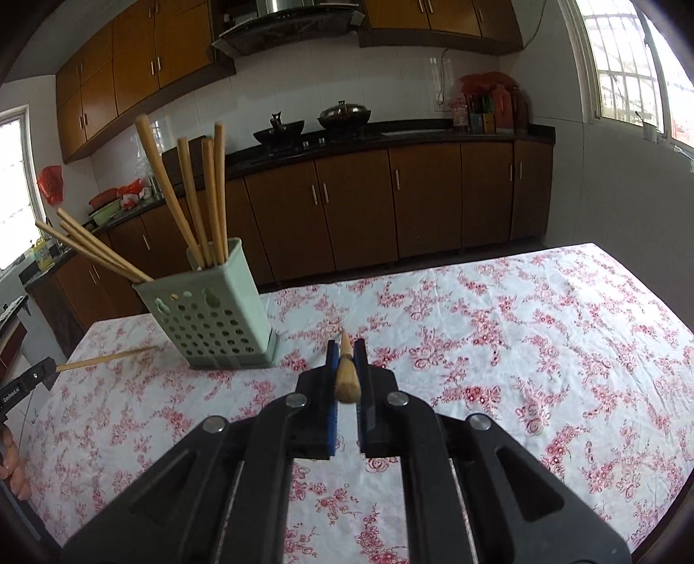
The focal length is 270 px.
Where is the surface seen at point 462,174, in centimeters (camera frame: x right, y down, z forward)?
(64.1, -60.1, 128.8)

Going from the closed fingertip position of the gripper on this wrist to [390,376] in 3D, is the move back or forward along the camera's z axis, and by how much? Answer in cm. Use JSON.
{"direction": "back", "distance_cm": 3.5}

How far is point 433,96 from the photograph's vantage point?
4.898ft

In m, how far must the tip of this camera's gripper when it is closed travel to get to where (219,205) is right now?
0.140

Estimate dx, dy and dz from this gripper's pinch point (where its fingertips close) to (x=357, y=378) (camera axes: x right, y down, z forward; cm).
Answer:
(0.3, -0.2, -3.7)

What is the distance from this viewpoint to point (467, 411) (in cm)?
20.9

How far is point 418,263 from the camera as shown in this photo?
5.187ft

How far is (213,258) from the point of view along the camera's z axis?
0.210 m

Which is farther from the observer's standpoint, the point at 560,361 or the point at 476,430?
the point at 560,361

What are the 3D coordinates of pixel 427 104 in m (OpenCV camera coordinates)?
(0.585, -1.277, 1.532)

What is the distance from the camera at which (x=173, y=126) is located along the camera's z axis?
1.439 m

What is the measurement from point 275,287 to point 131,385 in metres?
1.353

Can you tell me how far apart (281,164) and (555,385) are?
53.05 inches

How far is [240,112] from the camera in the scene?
1473 mm

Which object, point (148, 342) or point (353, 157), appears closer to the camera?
point (148, 342)

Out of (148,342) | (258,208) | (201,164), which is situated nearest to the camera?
(148,342)

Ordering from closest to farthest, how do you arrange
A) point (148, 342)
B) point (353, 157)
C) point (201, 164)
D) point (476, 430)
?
point (476, 430) < point (148, 342) < point (353, 157) < point (201, 164)

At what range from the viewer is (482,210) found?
4.606 ft

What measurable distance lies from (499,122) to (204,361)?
1.946 meters

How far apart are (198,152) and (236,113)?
0.383 meters

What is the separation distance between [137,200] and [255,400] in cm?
216.1

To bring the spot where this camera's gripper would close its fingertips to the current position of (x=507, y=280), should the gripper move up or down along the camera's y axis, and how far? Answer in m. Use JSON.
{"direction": "up", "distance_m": 0.042}

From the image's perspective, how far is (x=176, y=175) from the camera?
5.140 ft

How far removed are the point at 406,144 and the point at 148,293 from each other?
1.311 meters

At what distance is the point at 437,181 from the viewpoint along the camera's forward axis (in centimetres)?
131.0

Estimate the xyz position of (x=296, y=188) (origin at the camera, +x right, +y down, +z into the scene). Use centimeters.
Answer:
(-25.1, -48.3, 129.0)

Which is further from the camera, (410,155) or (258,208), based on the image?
(258,208)
